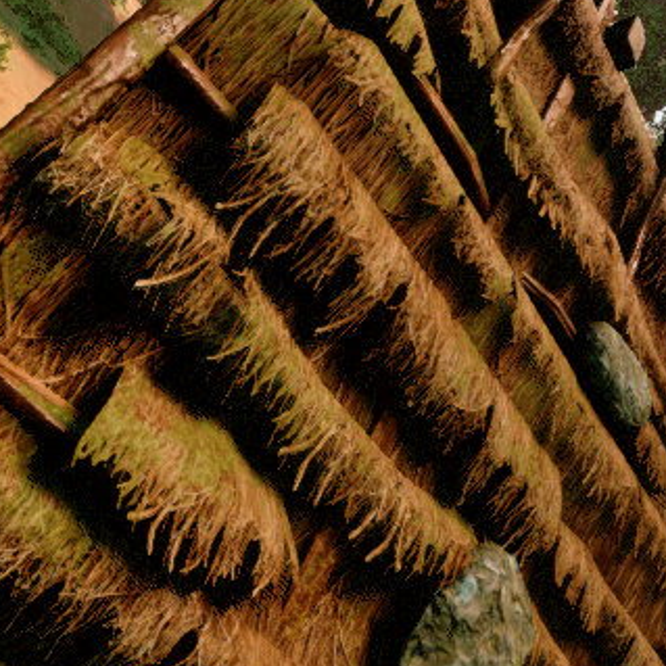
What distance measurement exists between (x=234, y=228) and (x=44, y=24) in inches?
910

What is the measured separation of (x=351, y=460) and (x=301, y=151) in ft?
4.64

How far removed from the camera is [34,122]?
2.36 metres

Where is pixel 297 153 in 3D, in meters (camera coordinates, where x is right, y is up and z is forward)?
(-0.16, 0.78, 3.00)

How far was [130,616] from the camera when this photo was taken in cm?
220

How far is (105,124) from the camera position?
269cm

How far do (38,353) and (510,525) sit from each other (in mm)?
2901

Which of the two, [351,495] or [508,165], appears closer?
[351,495]

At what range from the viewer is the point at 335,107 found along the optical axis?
10.8 feet

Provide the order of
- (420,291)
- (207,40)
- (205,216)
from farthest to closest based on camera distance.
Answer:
(420,291) > (207,40) > (205,216)

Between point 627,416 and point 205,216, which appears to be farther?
point 627,416

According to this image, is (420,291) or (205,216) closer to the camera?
(205,216)

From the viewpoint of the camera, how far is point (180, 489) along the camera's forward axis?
2315mm

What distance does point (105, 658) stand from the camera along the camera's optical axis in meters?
2.17

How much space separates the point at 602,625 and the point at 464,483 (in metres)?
1.80

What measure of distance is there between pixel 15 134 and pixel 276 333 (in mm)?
1226

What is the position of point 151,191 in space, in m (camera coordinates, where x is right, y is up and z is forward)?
(-0.75, 0.57, 2.75)

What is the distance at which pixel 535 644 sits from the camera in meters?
3.89

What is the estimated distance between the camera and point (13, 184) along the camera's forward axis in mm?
2276

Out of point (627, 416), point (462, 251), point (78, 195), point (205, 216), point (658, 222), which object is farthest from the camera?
point (658, 222)

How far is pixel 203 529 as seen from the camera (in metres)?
2.34

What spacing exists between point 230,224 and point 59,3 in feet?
83.6

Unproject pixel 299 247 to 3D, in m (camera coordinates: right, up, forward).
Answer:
(-0.16, 0.37, 3.02)
